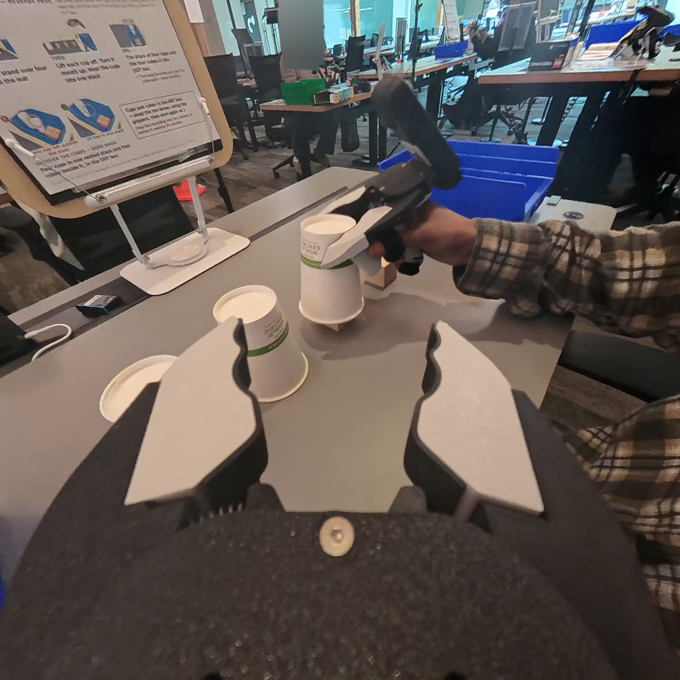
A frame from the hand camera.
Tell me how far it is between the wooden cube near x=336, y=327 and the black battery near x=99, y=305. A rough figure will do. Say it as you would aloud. forty-one centimetres
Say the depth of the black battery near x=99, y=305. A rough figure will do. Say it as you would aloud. forty-eight centimetres
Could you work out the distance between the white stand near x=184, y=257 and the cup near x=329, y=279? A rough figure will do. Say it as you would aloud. forty centimetres
